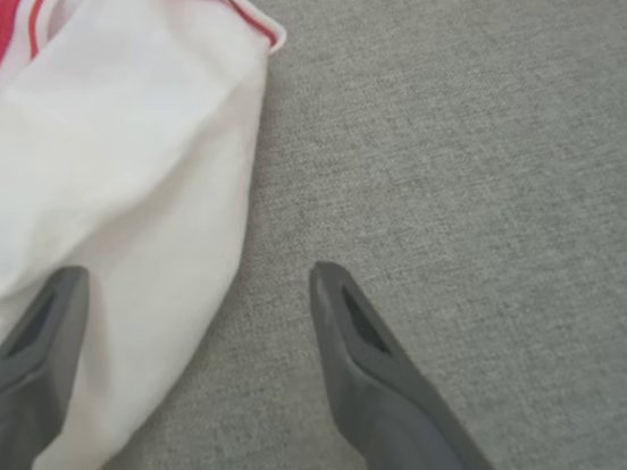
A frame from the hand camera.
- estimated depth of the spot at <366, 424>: 8.1 cm
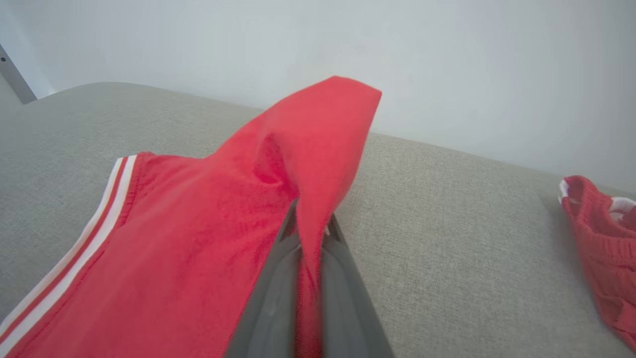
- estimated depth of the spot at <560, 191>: 22.8 cm
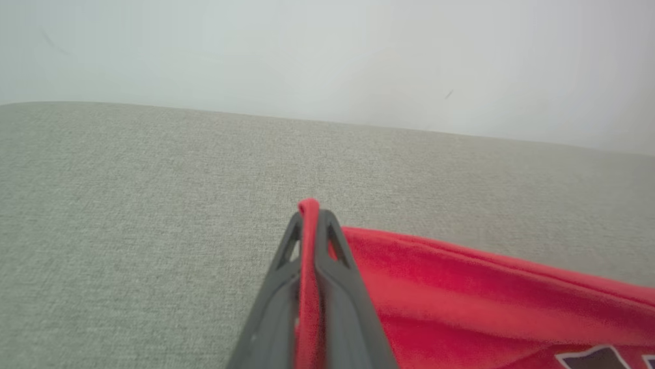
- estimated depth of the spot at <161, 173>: 22.3 cm
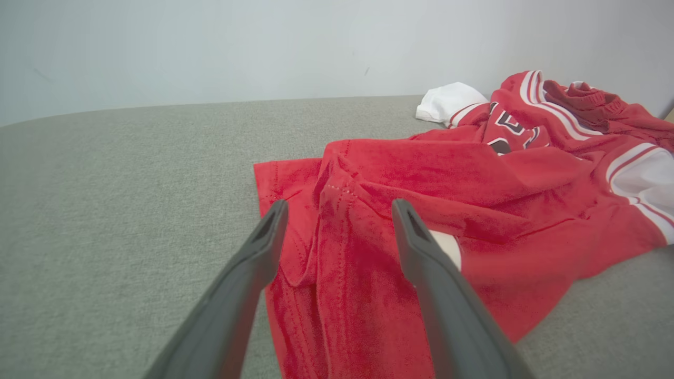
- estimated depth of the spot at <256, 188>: 20.5 cm
